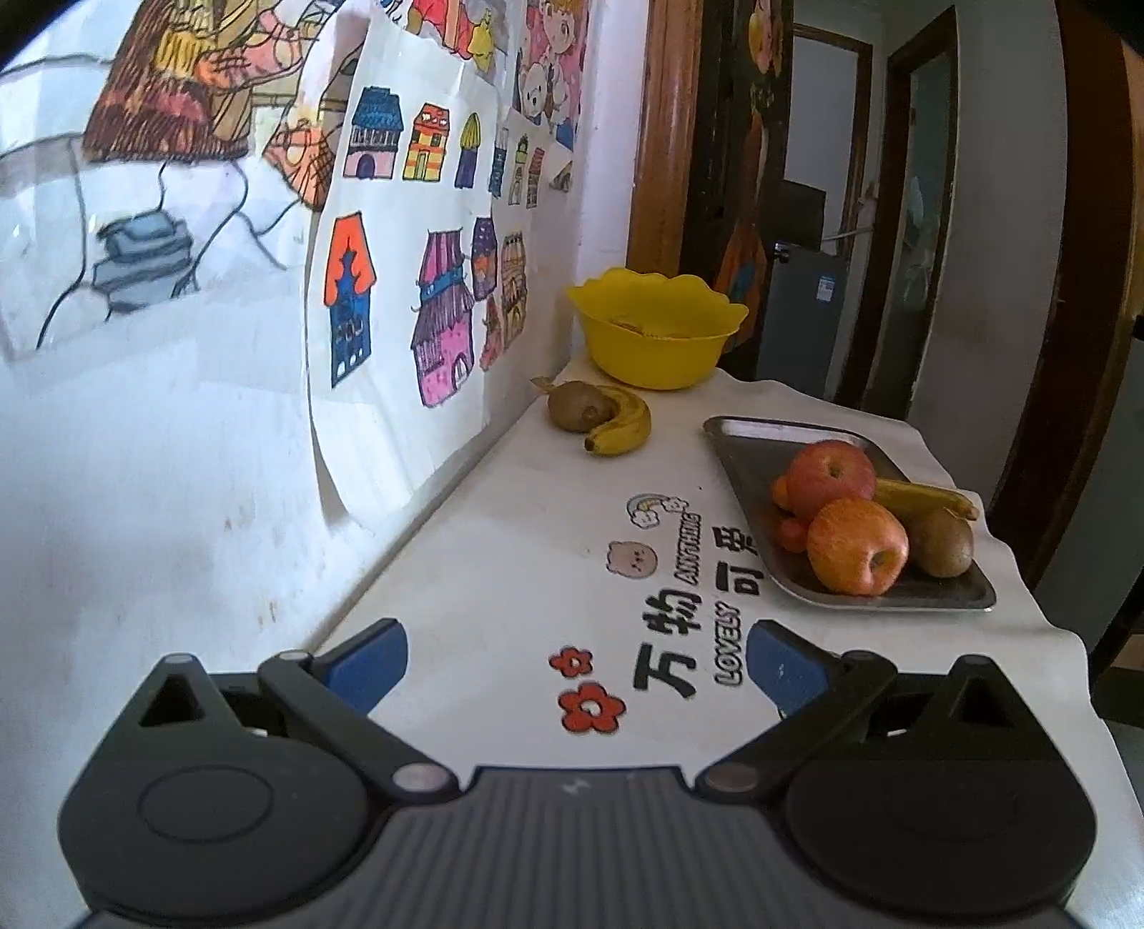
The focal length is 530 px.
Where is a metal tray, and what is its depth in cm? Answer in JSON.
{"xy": [756, 449], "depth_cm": 50.9}
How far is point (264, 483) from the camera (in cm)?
18.9
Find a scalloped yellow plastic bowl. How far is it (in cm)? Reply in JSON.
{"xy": [685, 321], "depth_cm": 69.7}
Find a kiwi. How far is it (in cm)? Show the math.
Position in the image: (578, 408)
Opposite edges: (552, 420), (602, 392)
Apparent size = sqrt((602 - 552)**2 + (420 - 392)**2) = 57 px
Physical size ~ 5.3 cm
Distance from the camera = focal length * physical size / apparent size = 530 * 5.3 / 57 = 49.3 cm
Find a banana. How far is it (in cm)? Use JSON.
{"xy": [903, 498], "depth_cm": 38.9}
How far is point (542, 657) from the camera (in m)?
0.253
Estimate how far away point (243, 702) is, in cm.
7.4
